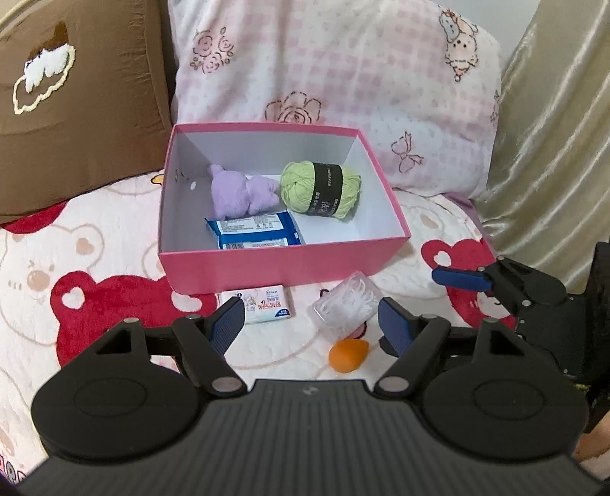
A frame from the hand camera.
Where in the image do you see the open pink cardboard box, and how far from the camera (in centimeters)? (x=281, y=263), 30.8 cm
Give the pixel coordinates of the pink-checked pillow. (x=344, y=69)
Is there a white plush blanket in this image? Yes.
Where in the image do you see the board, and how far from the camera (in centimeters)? No board visible.
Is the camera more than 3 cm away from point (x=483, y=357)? Yes.
